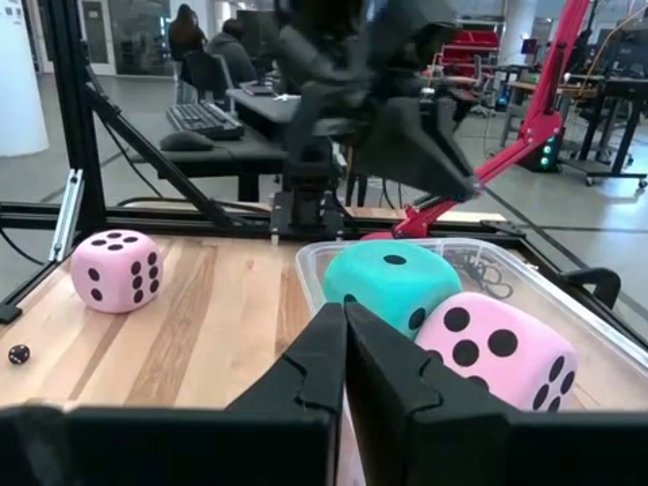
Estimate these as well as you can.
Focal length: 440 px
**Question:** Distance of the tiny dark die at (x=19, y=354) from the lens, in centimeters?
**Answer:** 42.6

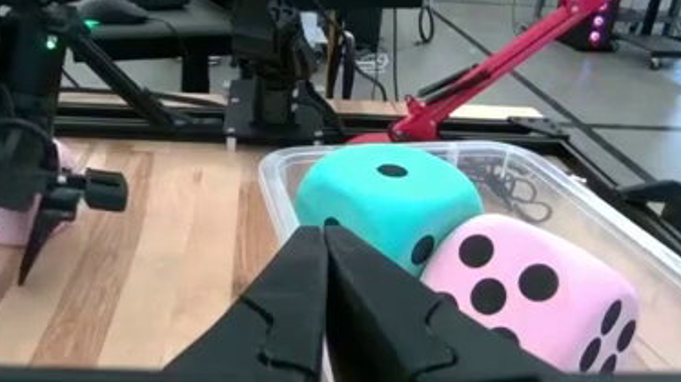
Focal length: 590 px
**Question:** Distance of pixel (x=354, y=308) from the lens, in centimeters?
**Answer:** 8.1

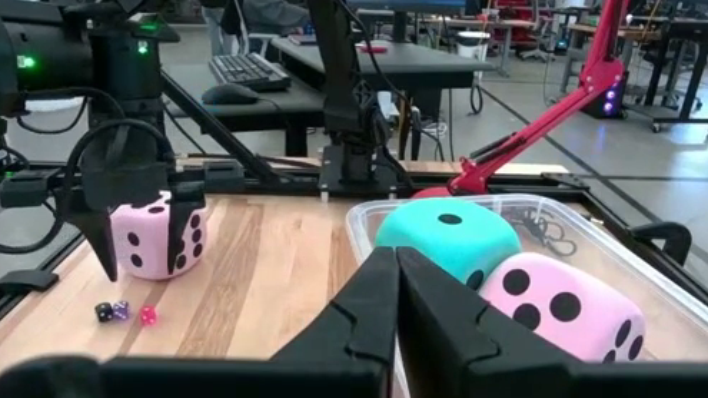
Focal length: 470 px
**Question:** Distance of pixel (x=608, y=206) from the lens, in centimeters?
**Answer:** 71.8

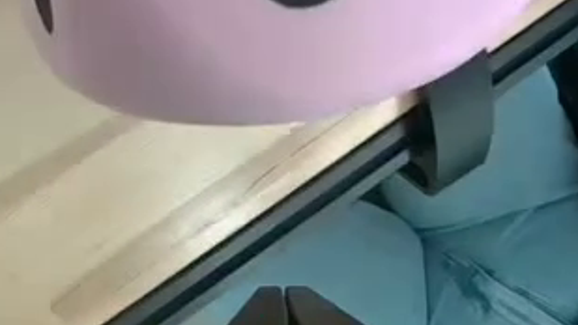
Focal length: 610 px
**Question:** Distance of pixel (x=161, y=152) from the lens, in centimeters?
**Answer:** 16.9

